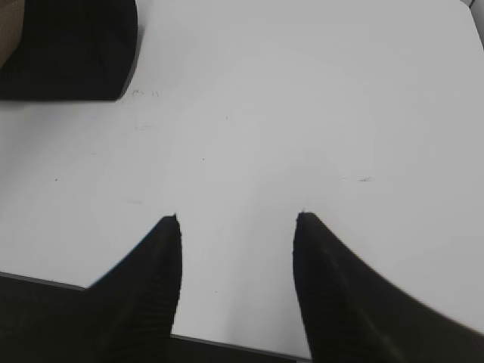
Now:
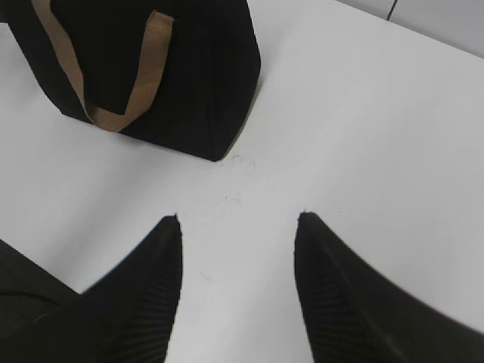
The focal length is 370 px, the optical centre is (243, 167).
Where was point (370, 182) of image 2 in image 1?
[273, 80]
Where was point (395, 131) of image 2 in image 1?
[281, 39]
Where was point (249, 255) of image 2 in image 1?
[176, 167]
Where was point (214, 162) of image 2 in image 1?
[113, 101]
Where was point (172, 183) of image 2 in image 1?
[69, 129]
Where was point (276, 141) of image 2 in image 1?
[173, 69]
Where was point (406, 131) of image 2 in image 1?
[290, 37]
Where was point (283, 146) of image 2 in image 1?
[181, 71]
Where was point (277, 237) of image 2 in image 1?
[200, 144]
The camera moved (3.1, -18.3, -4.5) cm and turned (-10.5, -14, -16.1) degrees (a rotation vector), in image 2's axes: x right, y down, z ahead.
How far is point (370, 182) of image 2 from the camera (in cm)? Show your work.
Match in image 1: (273, 80)
Lens distortion: small
Corrected for the turn = (273, 80) rotated by (10.5, 14, 16.1) degrees = (409, 24)
Shift in y = 24 − 182 = -158 px
Pixels from centre = 24 − 167 = -143 px
Depth = (focal length × move down − pixels from centre × move ahead) / shift = (370 × (-18.3) − (-143) × (-4.5)) / (-158) = (-6771 − 643.5) / (-158) = -7414.5 / (-158) = 46.9 cm
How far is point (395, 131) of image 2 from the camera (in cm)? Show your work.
Match in image 1: (281, 39)
Lens distortion: small
Corrected for the turn = (281, 39) rotated by (10.5, 14, 16.1) degrees = (435, -23)
Shift in y = -23 − 131 = -154 px
Pixels from centre = -23 − 167 = -190 px
Depth = (focal length × move down − pixels from centre × move ahead) / shift = (370 × (-18.3) − (-190) × (-4.5)) / (-154) = (-6771 − 855) / (-154) = -7626 / (-154) = 49.5 cm
